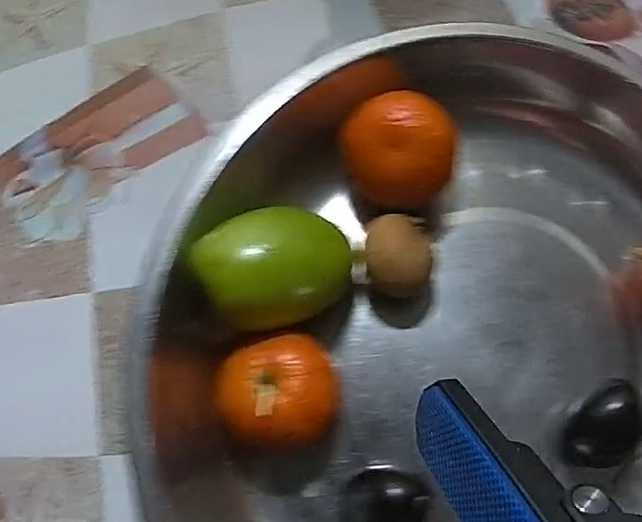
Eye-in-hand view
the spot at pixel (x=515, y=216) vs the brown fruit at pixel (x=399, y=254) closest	the brown fruit at pixel (x=399, y=254)
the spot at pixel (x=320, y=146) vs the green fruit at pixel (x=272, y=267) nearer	the green fruit at pixel (x=272, y=267)
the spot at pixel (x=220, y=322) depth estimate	7.0in
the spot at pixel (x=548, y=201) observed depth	7.9in
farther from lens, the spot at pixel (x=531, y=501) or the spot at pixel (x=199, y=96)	the spot at pixel (x=199, y=96)
